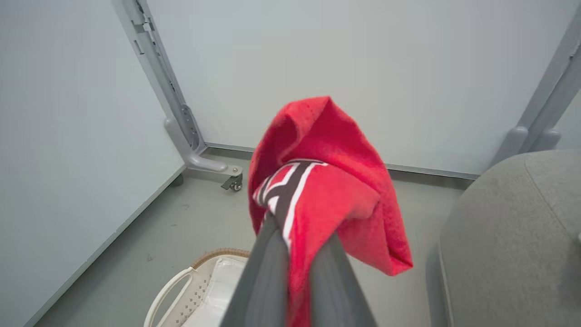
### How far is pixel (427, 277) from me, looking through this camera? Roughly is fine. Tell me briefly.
Estimated at 48 centimetres.

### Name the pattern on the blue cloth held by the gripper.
The cloth is red, not blue.

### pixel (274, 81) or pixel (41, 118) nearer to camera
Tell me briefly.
Looks like pixel (41, 118).

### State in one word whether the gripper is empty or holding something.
Holding

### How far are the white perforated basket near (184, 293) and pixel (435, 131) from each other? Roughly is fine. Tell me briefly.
66 centimetres

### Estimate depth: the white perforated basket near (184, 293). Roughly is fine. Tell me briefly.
I'd estimate 39 centimetres.

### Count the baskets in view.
One basket

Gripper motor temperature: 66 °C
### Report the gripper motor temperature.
66 °C

